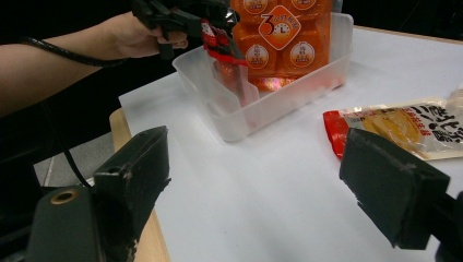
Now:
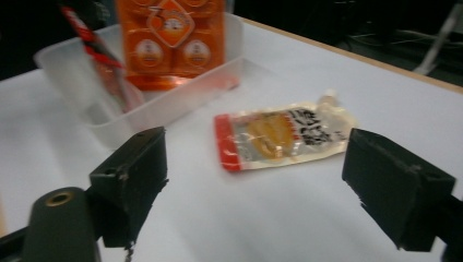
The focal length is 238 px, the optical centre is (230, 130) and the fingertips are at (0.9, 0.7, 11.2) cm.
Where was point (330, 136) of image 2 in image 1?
out of view
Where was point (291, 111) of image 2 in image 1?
[414, 107]
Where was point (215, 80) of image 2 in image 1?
[320, 79]
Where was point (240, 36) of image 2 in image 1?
[348, 35]
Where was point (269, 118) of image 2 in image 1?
[388, 113]
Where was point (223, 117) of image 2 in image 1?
[333, 113]
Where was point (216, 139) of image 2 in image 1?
[328, 133]
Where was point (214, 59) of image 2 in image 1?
[319, 59]
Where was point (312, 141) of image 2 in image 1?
[446, 137]
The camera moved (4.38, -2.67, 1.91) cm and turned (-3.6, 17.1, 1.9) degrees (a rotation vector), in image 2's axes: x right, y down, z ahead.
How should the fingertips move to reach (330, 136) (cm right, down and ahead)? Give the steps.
Match in image 1: out of view, so can't triangulate
Depth by eye ≈ 26.6 cm
Right of the camera = (x − centre x) × depth ÷ focal length = (330 − 230) × 26.6 ÷ 238 = 11.2 cm
Down from the camera = (y − centre y) × depth ÷ focal length = (136 − 130) × 26.6 ÷ 238 = 0.7 cm
Offset = (right, down, depth) − fingertips = (11.2, 0.7, 26.6) − (0.9, 0.7, 11.2) = (10.3, 0.0, 15.4) cm
Between the fingers? no
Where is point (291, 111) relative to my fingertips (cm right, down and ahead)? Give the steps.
Match in image 1: (414, 107)
Lens distortion: small
Corrected for the turn = (414, 107) rotated by (3.6, -17.1, -1.9) degrees = (320, 92)
Shift in x = 320 − 291 = 29 px
Pixels from centre = 320 − 230 = 90 px
Depth = (focal length × move right − pixels from centre × move ahead) ÷ shift = (238 × 4.38 − 90 × 1.91) ÷ 29 = (1042.44 − 171.9) ÷ 29 = 870.54 ÷ 29 = 30.0 cm
Right of the camera = (x − centre x) × depth ÷ focal length = (291 − 230) × 30.0 ÷ 238 = 7.7 cm
Down from the camera = (y − centre y) × depth ÷ focal length = (111 − 130) × 30.0 ÷ 238 = -2.4 cm
Offset = (right, down, depth) − fingertips = (7.7, -2.4, 30.0) − (0.9, 0.7, 11.2) = (6.8, -3.1, 18.8) cm
Between the fingers? no
